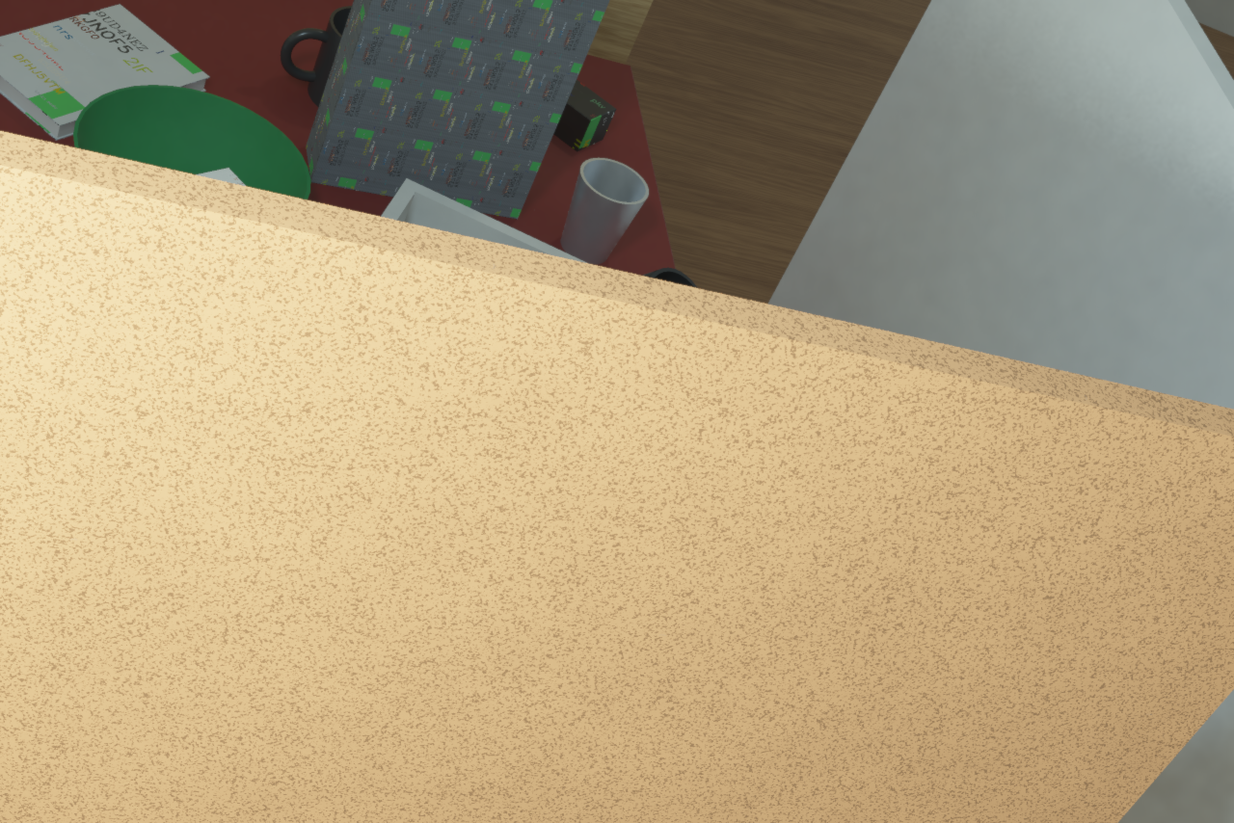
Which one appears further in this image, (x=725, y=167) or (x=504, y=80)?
(x=725, y=167)

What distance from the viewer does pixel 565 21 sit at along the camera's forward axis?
166.7 centimetres

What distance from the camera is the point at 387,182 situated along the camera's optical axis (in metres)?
1.748

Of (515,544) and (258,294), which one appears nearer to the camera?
(258,294)

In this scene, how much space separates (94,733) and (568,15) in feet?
2.992

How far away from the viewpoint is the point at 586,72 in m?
2.044

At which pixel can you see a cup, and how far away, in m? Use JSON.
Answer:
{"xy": [602, 208], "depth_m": 1.747}

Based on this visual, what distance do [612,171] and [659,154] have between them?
1810 millimetres

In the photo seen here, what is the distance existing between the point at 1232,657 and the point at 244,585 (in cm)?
48.0

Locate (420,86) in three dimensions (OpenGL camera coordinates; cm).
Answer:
(-16.6, 27.6, -168.4)

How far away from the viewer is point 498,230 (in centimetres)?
165.0

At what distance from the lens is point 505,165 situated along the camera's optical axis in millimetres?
1760

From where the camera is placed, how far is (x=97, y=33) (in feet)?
5.747

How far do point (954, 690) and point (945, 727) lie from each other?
2.8 centimetres

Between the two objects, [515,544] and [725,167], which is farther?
[725,167]

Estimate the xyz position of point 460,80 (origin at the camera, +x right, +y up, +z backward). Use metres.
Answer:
(-0.133, 0.281, -1.688)

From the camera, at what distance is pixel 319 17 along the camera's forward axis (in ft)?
6.345

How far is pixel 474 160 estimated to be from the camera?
174.9 centimetres
